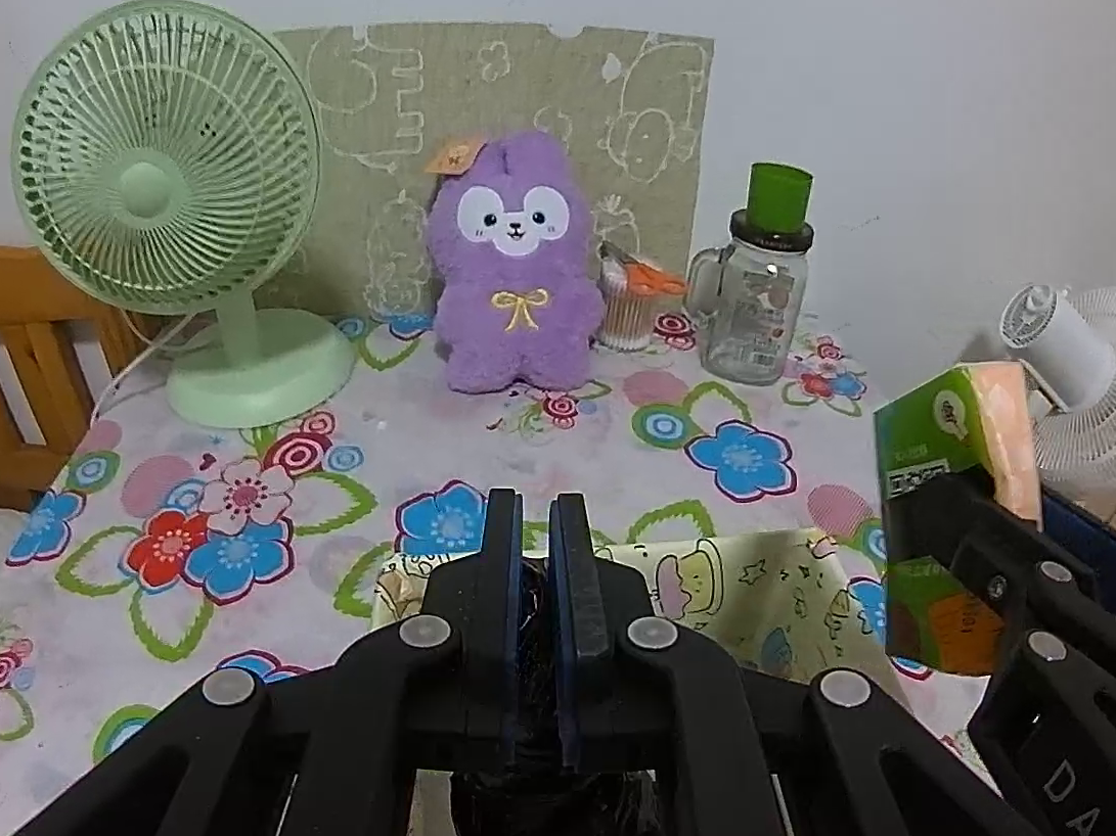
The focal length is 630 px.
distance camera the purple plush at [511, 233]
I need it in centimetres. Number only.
49.4
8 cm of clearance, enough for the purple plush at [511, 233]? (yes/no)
No.
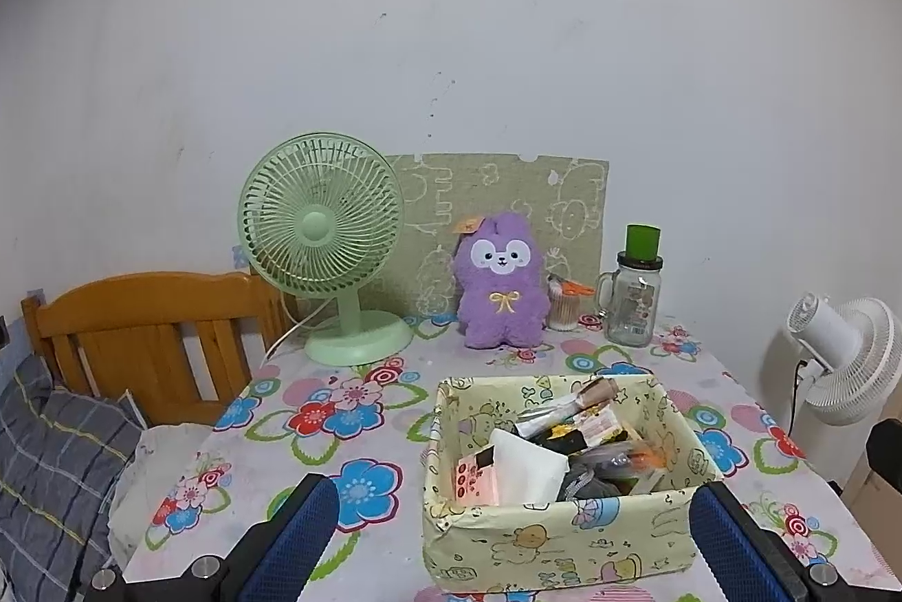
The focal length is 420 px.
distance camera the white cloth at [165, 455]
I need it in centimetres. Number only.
48.7
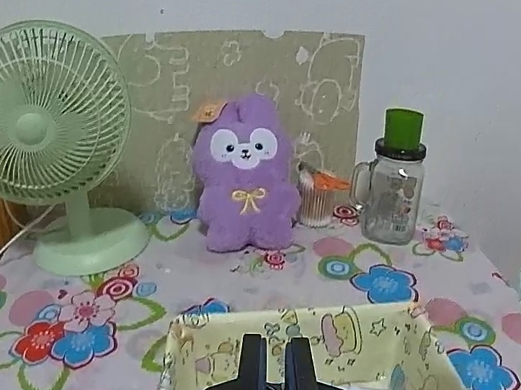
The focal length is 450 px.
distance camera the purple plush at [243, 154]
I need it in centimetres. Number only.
58.6
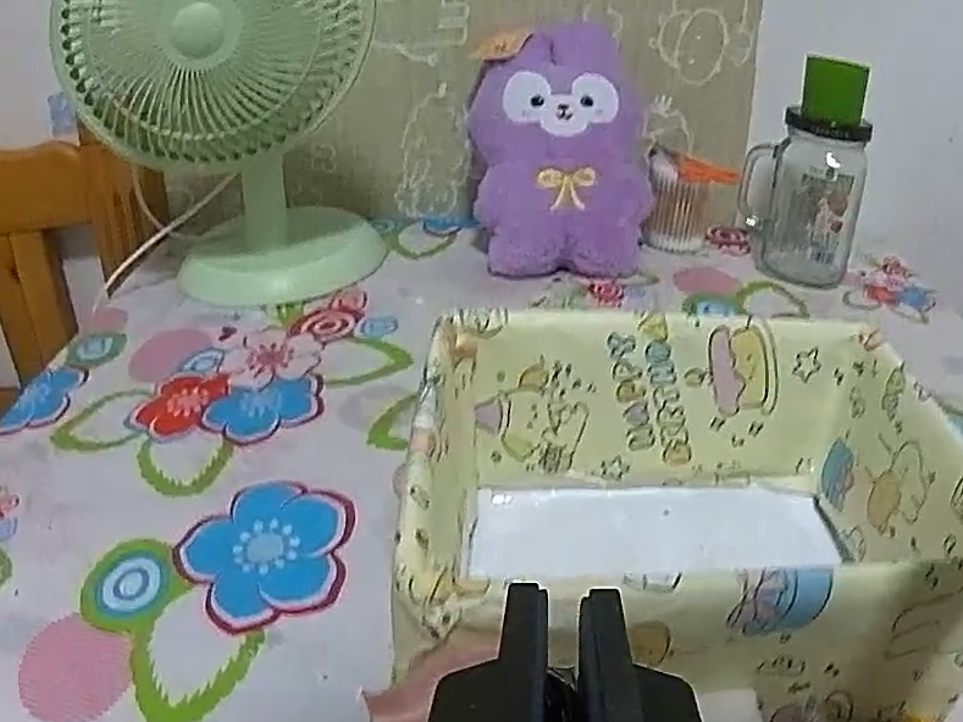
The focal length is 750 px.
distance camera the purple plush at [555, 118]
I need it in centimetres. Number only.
54.6
